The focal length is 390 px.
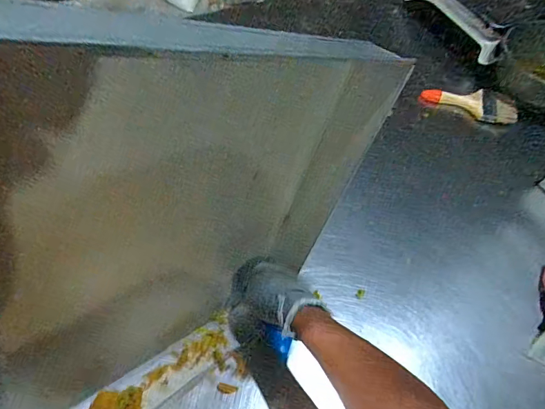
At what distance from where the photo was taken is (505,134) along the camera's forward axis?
3.170ft

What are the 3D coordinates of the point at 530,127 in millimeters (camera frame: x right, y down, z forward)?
(568, -165, 944)

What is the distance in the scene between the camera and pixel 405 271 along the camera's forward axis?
2.462 feet

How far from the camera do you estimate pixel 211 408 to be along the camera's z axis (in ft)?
1.90

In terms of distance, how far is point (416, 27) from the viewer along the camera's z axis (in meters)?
1.26

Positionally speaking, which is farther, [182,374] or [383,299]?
[383,299]

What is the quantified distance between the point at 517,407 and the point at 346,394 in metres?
0.38

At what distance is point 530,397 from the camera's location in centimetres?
64.9

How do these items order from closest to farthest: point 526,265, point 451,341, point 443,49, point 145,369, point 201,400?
point 145,369 < point 201,400 < point 451,341 < point 526,265 < point 443,49

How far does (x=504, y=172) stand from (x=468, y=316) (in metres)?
0.36

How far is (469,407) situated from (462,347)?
9.8 centimetres

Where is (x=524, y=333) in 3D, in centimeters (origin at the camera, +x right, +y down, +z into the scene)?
(43.7, 22.8, 70.9)

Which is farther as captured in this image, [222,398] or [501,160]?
[501,160]

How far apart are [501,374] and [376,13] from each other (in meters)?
1.10

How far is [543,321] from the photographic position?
28.08 inches

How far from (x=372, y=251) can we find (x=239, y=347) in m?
0.31

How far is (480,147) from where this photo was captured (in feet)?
3.07

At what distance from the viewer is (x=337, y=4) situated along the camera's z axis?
4.499ft

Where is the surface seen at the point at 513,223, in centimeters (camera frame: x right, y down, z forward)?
(49.7, 4.3, 86.2)

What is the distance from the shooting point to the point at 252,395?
0.59 meters

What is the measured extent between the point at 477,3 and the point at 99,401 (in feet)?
4.08

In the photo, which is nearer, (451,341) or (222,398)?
(222,398)

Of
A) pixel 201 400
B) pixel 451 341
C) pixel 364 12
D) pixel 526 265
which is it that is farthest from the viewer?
pixel 364 12
